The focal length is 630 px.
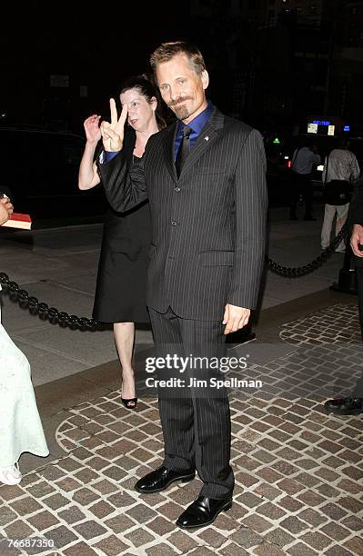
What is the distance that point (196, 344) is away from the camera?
307 cm

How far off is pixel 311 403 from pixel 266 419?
1.59 feet

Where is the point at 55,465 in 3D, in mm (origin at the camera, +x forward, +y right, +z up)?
(3672, -730, -1092)

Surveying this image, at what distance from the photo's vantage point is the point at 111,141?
2998 mm

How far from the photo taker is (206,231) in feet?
9.64

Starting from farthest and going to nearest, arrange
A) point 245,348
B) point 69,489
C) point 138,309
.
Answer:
point 245,348 > point 138,309 > point 69,489

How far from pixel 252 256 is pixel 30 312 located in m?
3.92

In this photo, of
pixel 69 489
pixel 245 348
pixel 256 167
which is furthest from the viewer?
pixel 245 348

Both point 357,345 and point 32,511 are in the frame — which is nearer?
point 32,511

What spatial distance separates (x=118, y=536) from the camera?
121 inches

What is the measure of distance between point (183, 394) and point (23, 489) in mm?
1017

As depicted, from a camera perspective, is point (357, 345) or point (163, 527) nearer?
point (163, 527)

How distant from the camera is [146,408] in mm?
4445

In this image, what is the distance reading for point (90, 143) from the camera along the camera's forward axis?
3.59 metres

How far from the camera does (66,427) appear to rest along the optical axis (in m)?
4.12

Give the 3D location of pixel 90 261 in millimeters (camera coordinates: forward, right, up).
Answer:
(8523, -1228, 227)

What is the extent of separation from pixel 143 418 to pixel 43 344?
1.59m

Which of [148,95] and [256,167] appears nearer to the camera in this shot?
[256,167]

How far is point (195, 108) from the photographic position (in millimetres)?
2961

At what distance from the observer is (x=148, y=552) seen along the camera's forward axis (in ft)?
9.75

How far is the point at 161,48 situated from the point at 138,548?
7.74ft

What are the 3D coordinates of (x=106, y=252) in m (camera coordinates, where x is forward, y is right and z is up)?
(4.21, -0.50, 0.17)

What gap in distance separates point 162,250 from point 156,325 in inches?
16.1
